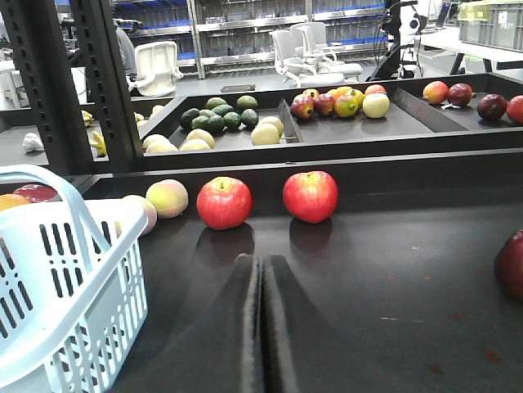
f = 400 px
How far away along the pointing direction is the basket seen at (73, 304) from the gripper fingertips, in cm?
about 16.8 centimetres
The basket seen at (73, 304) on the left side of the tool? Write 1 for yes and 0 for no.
1
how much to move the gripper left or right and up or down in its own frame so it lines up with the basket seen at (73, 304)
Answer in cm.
left 14.5 centimetres, down 13.5 centimetres
